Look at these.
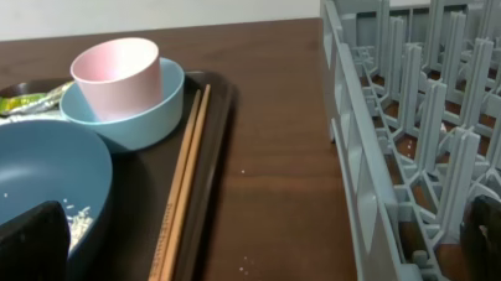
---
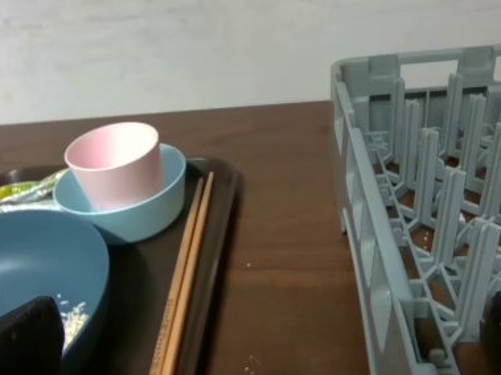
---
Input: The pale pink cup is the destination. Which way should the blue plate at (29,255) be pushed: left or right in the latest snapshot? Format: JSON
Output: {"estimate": "right"}
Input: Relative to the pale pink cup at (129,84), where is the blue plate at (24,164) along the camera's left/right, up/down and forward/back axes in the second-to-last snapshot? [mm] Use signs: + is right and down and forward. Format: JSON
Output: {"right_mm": -98, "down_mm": 70, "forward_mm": 15}
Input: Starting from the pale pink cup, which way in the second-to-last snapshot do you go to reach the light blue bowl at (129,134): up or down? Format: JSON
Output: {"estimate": "down"}
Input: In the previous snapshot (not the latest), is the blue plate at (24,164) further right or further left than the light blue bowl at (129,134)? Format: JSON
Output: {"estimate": "left"}
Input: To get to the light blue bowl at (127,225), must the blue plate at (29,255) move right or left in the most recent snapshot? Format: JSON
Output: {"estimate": "right"}
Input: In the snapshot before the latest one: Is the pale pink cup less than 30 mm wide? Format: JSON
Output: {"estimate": false}
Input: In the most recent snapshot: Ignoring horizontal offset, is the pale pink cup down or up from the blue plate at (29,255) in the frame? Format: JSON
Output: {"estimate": "up"}
